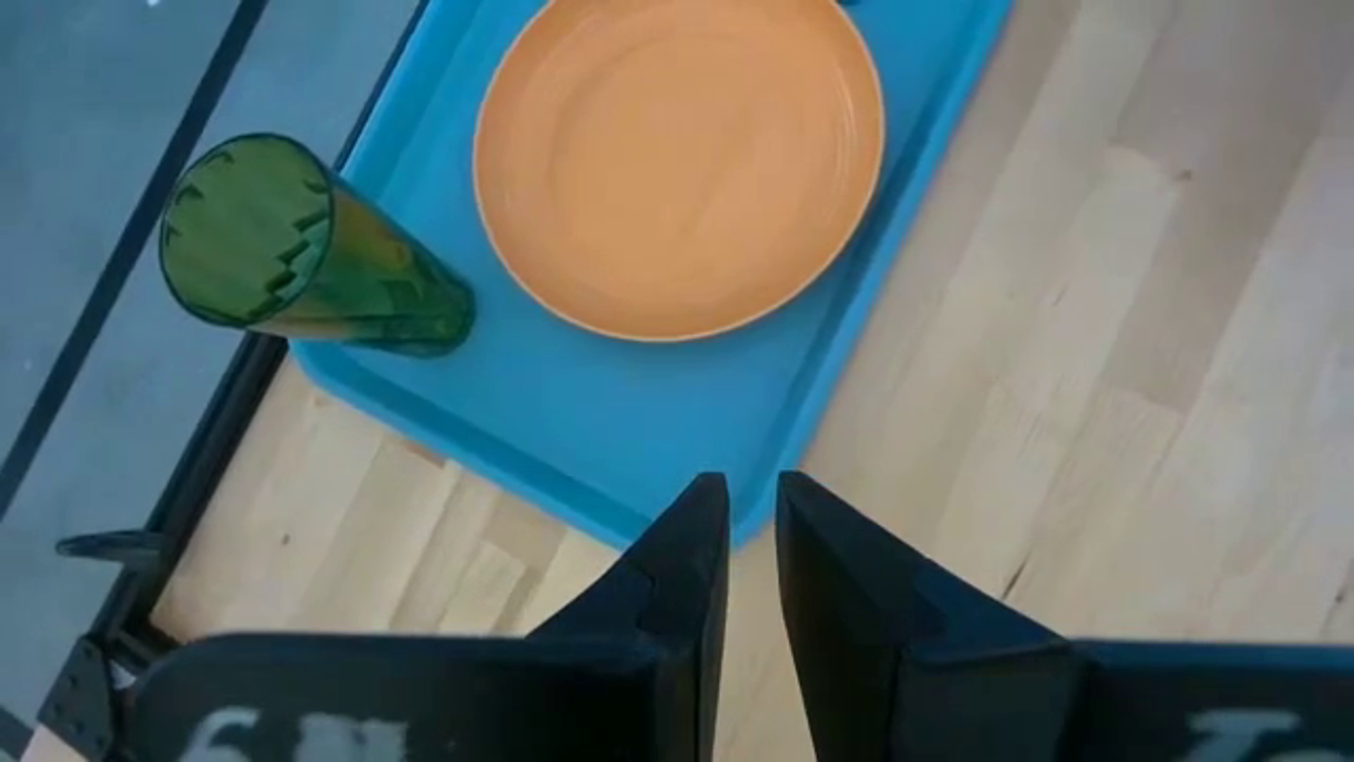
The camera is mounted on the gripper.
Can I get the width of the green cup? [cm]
7.8

